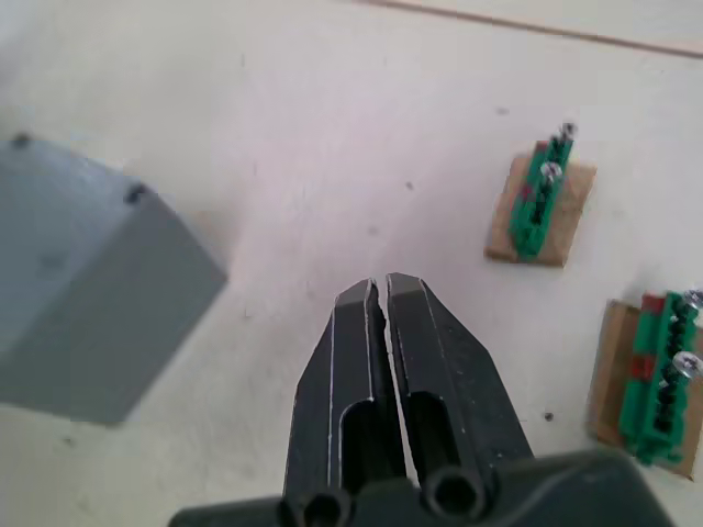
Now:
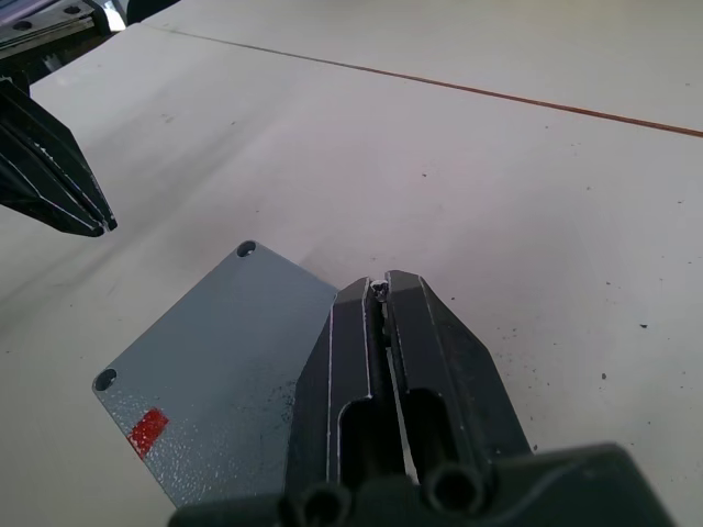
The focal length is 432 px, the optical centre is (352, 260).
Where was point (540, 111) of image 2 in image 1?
out of view
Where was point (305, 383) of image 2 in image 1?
on the gripper
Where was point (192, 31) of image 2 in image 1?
out of view
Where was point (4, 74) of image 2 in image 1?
out of view
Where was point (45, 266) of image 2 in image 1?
out of view
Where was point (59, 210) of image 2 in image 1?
out of view
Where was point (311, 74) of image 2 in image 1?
out of view
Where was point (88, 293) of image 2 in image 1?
out of view
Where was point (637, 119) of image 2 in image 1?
out of view
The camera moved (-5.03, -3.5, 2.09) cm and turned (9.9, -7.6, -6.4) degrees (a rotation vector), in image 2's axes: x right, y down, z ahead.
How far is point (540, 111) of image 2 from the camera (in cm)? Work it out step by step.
Same point in image 1: out of view, so can't triangulate
Estimated depth ~ 24.5 cm
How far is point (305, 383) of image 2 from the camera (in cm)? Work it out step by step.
Same point in image 1: it moves with the camera, so can't triangulate
Estimated depth ~ 7.5 cm
